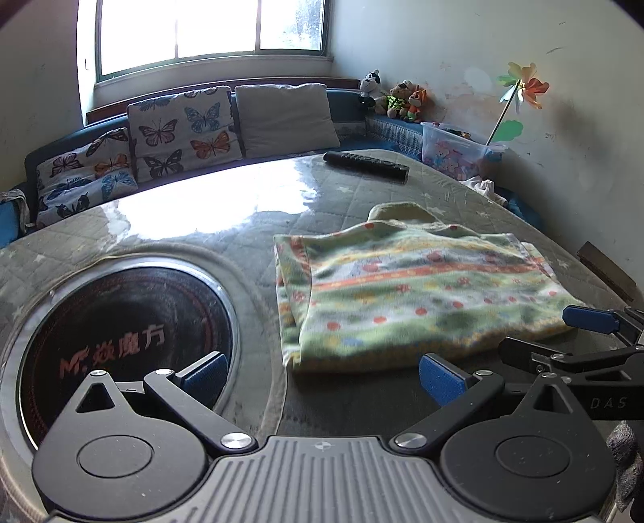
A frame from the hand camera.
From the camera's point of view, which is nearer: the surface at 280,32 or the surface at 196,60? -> surface at 196,60
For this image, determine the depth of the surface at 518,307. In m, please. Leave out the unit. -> 0.26
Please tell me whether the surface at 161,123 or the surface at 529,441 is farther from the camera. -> surface at 161,123
